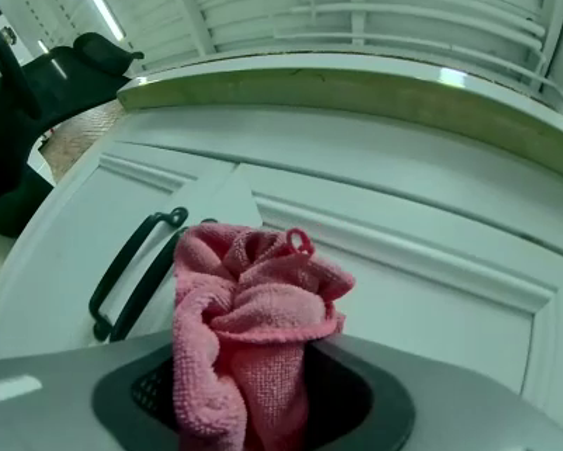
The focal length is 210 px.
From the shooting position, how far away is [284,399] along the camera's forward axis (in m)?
0.071

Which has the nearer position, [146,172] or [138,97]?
[146,172]

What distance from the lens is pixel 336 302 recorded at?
114mm

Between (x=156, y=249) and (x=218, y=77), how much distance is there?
0.212 meters

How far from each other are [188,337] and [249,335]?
0.075 ft

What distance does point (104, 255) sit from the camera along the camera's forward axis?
159 millimetres

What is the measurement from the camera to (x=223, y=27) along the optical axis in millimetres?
1891

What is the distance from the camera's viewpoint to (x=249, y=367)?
7.2 centimetres

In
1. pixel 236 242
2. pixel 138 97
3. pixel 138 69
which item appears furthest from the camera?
pixel 138 69

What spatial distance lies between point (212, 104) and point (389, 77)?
21.5cm

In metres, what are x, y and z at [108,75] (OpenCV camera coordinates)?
(-0.653, -0.592, 0.551)

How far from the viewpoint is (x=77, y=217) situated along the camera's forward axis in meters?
0.196

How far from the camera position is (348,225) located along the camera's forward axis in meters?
0.133

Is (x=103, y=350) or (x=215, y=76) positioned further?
(x=215, y=76)

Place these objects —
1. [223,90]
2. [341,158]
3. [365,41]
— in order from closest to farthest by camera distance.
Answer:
[341,158]
[223,90]
[365,41]

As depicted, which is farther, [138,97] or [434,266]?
[138,97]

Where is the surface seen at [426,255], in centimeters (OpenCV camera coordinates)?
(8.6, 1.7, 11.5)

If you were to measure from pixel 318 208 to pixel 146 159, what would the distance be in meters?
0.212

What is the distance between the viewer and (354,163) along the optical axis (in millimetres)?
159

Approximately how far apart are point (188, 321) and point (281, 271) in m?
0.045

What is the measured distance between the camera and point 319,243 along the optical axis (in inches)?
5.24

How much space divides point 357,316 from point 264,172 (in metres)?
0.124

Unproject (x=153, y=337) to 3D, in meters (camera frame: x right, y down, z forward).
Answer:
(-0.054, 0.050, 0.076)
